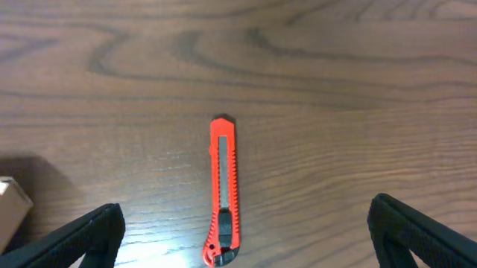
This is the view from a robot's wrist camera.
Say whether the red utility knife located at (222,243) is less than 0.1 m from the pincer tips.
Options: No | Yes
No
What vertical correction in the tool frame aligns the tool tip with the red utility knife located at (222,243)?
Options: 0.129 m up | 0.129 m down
0.129 m down
